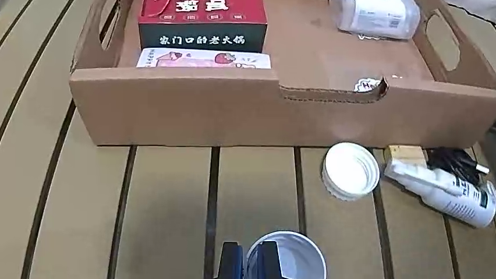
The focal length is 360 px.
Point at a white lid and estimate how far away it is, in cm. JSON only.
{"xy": [351, 169], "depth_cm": 24.0}
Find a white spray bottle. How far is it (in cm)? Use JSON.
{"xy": [449, 191], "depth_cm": 22.3}
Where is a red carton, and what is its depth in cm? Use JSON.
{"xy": [201, 2], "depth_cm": 28.6}
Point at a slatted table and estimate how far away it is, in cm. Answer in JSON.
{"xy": [18, 232], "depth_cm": 19.7}
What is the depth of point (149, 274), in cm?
19.8
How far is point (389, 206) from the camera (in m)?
0.242
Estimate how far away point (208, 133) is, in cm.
23.4
